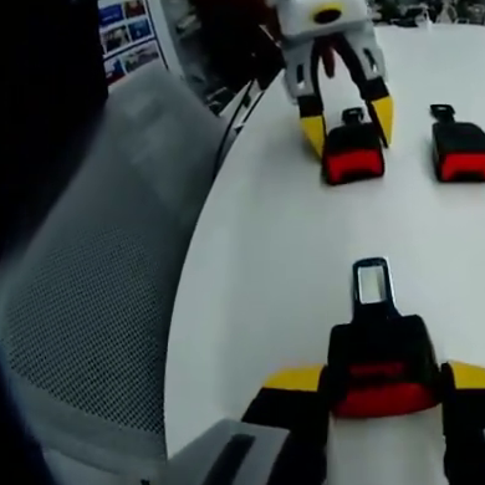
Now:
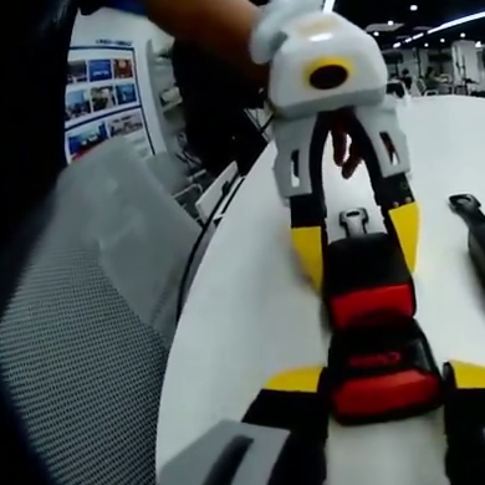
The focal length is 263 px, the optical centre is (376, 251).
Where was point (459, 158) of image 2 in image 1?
[456, 78]
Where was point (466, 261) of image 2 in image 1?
[429, 147]
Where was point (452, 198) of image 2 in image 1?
[432, 106]
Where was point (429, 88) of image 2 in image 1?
[461, 16]
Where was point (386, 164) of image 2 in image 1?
[368, 71]
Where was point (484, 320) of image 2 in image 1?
[430, 185]
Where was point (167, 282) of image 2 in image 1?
[200, 169]
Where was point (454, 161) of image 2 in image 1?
[450, 80]
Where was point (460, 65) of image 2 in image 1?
out of view
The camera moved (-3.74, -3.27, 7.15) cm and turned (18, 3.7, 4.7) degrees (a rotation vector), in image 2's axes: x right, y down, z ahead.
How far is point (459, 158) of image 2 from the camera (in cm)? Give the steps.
Same point in image 1: (456, 78)
Lens distortion: too large to triangulate
Estimated depth ≈ 37.5 cm
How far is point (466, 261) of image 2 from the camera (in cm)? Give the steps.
Same point in image 1: (429, 147)
Lens distortion: too large to triangulate
Estimated depth ≈ 18.8 cm
